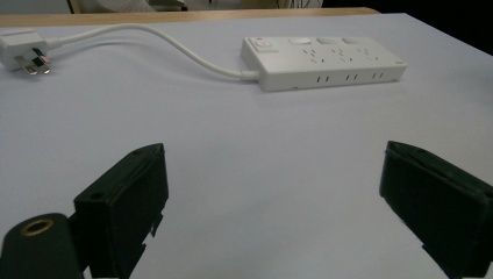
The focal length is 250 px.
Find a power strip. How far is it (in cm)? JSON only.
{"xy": [298, 63], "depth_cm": 29.7}
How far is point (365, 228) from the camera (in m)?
0.185
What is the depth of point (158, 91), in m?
0.264
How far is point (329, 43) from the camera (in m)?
0.350
